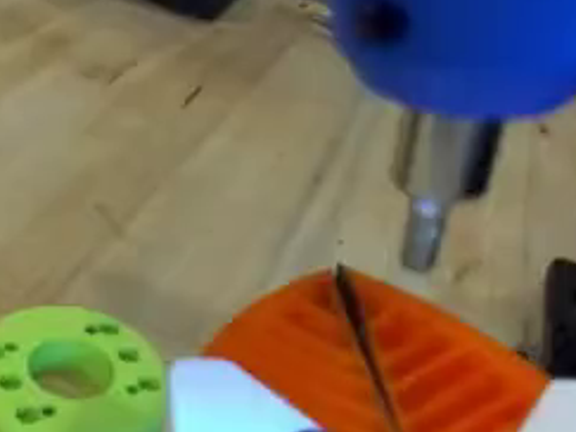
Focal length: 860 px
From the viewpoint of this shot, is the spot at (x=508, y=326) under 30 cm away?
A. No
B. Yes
A
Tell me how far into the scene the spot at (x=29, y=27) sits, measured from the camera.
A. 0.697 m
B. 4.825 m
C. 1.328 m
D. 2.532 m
A
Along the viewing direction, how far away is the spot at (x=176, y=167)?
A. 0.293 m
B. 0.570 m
B
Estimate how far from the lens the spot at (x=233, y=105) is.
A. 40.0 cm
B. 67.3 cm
B
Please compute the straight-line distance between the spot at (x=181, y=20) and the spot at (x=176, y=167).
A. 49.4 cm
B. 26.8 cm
B
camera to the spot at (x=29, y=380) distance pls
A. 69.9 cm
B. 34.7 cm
B
